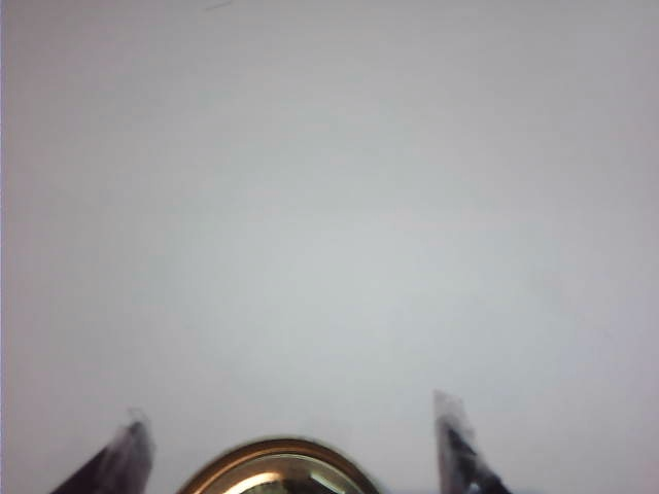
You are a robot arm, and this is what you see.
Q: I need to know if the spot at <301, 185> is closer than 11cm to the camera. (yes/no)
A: no
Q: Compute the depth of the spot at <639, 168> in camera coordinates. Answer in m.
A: approx. 0.19m
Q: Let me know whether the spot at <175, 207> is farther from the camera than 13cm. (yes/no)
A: yes
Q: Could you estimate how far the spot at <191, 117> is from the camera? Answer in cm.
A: approx. 26cm
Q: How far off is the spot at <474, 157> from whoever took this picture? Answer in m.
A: approx. 0.21m
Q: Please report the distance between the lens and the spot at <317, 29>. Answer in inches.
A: approx. 12in
